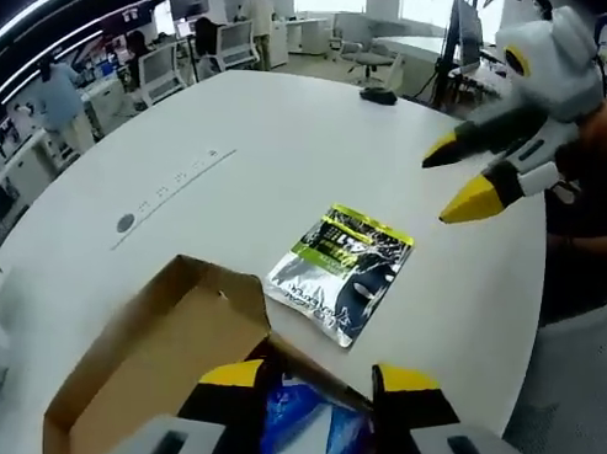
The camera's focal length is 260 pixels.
Q: Need depth of the point at 451,139 from the camera. Reply in plain English.
A: From where the picture was taken, the point at 451,139 is about 199 millimetres away.
Q: how far is the point at 493,309 from the point at 132,400 in real life
Reply in plain English.
A: In the real scene, the point at 132,400 and the point at 493,309 are separated by 402 millimetres, point to point.
Q: Next: the point at 493,309 or the point at 230,375, which is closer to the camera? Reply in plain English.
A: Between the point at 230,375 and the point at 493,309, the nearer to the camera turns out to be the point at 230,375.
Q: The point at 321,421 is how far from the camera? Reply in plain English.
A: Along the camera's viewing axis, the point at 321,421 is 148 millimetres out.
